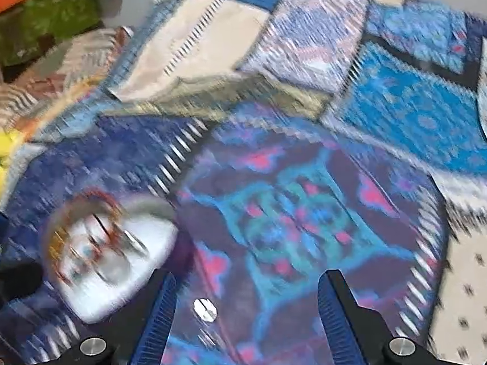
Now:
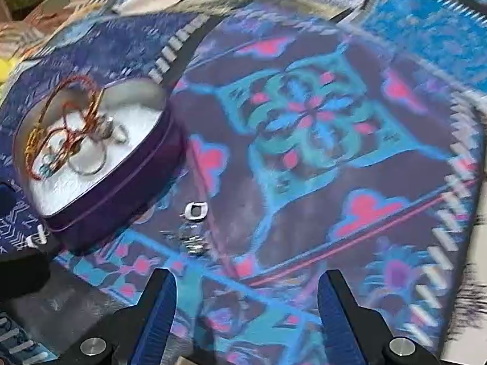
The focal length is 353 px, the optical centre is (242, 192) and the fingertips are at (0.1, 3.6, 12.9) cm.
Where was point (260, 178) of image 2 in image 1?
[257, 282]
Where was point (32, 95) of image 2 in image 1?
[48, 193]
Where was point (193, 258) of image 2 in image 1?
[206, 349]
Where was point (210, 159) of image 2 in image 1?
[214, 264]
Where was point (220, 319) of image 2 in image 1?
out of view
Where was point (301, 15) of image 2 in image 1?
[288, 115]
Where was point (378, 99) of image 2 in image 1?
[354, 208]
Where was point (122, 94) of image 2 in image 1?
[136, 207]
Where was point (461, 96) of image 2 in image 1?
[429, 190]
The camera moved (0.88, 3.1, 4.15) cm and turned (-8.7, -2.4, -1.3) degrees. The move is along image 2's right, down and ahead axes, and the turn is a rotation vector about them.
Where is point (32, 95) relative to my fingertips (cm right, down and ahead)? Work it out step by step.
Same point in image 1: (48, 193)
Lens distortion: too large to triangulate
Depth: about 23.5 cm
Right of the camera: about -16.5 cm
Down from the camera: about -7.7 cm
From the fingertips = (right, down, depth) - fingertips = (-16.5, -7.7, 23.5) - (0.1, 3.6, 12.9) = (-16.6, -11.3, 10.6) cm
Between the fingers? no
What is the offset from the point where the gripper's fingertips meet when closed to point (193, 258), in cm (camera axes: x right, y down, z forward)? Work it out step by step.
Same point in image 1: (206, 349)
Lens distortion: too large to triangulate
Depth: about 16.8 cm
Right of the camera = (x - centre x) * depth / focal length = (193 - 242) * 16.8 / 353 = -2.3 cm
Down from the camera = (y - centre y) * depth / focal length = (258 - 192) * 16.8 / 353 = 3.1 cm
From the fingertips = (right, down, depth) - fingertips = (-2.3, 3.1, 16.8) - (0.1, 3.6, 12.9) = (-2.4, -0.5, 3.9) cm
Between the fingers? no
